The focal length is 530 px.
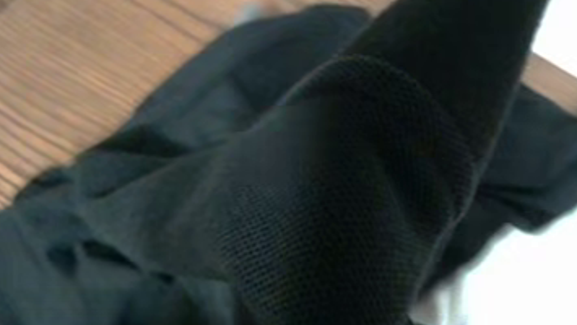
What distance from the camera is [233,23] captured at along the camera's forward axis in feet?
1.402

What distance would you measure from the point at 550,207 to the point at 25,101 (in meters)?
0.378

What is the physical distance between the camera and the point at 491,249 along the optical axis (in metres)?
0.335

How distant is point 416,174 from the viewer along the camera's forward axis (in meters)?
0.082

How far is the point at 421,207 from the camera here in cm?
8.2

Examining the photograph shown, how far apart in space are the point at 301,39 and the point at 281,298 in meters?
0.323

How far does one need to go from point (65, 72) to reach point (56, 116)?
0.119 feet

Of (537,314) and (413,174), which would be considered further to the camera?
(537,314)

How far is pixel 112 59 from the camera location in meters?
0.416

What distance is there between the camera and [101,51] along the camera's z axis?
41.9cm

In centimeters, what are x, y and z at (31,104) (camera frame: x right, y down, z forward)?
(-18.6, -4.3, 40.4)

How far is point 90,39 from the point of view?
422 millimetres

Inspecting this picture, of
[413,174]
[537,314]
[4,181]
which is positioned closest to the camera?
[413,174]

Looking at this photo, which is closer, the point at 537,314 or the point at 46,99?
the point at 537,314

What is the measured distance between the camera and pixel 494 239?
33.7 cm

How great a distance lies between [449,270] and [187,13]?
0.281 metres

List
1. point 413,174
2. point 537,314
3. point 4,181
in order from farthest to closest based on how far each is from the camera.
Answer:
point 4,181, point 537,314, point 413,174

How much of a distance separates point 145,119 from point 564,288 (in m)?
0.309

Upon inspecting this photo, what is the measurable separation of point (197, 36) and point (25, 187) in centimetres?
16.4

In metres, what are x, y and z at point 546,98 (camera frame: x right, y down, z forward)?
(0.203, -0.050, 0.393)

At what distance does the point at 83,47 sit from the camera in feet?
1.377

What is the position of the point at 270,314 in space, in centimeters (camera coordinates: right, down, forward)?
(-0.2, 2.1, 7.6)
